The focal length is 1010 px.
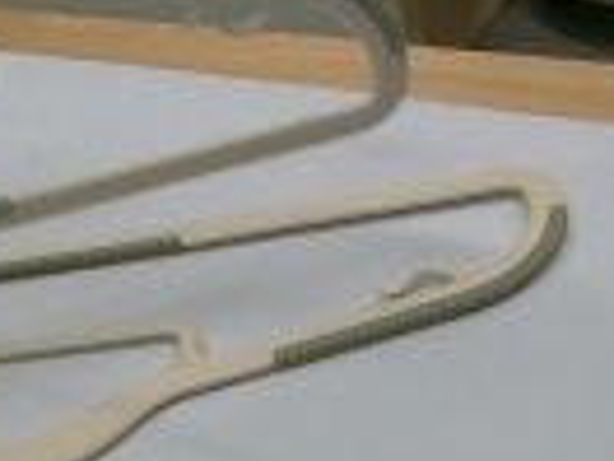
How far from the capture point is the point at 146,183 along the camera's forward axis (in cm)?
39.9

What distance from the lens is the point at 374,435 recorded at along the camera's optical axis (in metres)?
0.285

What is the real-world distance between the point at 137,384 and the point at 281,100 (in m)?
0.191

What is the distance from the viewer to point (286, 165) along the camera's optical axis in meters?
0.415

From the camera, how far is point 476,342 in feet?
1.036

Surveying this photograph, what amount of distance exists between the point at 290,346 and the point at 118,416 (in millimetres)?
58

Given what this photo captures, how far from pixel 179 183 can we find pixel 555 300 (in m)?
0.159

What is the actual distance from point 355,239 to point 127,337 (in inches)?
3.57

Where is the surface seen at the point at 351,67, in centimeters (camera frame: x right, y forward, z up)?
(2.0, 53.3, 8.2)

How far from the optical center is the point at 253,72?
1.775 feet

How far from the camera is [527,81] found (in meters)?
0.501

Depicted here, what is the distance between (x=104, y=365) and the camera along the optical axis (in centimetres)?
31.9

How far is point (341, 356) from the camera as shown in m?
0.316

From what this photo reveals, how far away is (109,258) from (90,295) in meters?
0.019

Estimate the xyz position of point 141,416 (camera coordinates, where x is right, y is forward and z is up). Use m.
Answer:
(-0.050, 0.295, -0.055)

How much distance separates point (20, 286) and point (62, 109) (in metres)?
0.143

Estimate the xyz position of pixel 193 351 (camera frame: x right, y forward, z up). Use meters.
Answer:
(-0.037, 0.318, -0.039)

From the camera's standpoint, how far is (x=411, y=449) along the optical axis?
27.9cm
